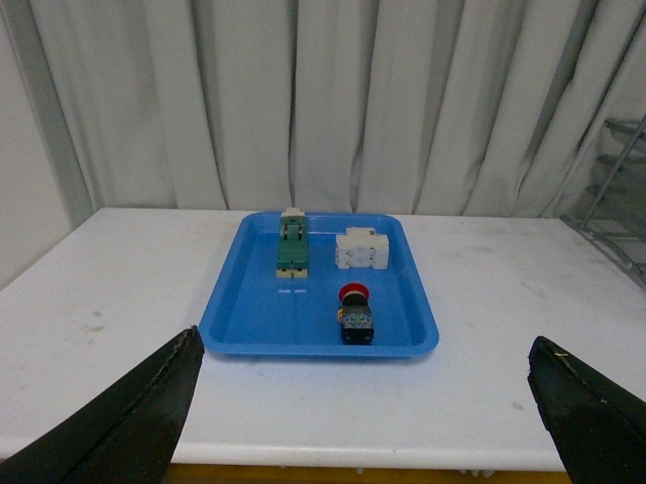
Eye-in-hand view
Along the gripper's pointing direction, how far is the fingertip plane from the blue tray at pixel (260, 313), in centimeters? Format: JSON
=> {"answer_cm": 32.1}
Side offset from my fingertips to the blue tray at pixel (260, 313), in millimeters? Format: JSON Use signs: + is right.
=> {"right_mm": -86}
